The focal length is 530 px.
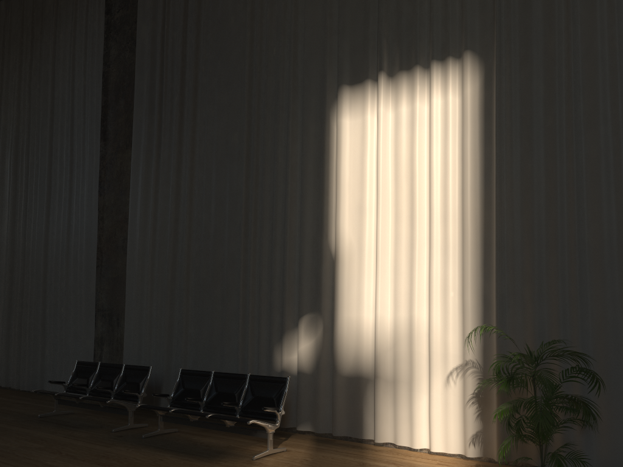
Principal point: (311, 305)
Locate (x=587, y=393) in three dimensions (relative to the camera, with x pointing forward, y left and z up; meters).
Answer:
(5.05, -2.60, -0.82)

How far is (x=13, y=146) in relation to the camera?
1127 centimetres

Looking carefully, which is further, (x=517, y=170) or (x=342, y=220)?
(x=342, y=220)

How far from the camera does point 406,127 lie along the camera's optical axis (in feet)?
20.5

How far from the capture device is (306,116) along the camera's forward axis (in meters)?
7.00

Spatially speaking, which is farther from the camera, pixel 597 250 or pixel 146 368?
pixel 146 368

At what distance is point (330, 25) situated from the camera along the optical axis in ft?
22.6

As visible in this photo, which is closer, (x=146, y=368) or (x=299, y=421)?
(x=299, y=421)

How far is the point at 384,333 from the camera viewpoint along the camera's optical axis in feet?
20.4

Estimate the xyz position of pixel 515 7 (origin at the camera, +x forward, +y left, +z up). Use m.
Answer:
(5.60, -2.13, 3.12)

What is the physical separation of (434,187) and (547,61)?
1635 millimetres

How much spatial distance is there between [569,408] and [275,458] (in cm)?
294

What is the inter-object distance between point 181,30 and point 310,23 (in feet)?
8.40

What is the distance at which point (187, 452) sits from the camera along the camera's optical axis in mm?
5905

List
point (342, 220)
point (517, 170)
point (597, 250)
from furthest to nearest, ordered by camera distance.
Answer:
point (342, 220)
point (517, 170)
point (597, 250)

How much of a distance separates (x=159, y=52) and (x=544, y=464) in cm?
823

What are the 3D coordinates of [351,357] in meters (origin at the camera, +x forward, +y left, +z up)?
(6.49, -0.48, -0.63)

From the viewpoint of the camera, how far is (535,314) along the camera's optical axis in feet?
17.4

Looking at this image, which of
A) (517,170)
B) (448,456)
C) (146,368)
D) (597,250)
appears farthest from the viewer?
(146,368)

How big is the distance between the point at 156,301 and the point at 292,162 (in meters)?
3.26

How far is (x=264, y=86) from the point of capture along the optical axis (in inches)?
293

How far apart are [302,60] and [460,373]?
462cm

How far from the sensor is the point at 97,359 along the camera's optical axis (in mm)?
9646
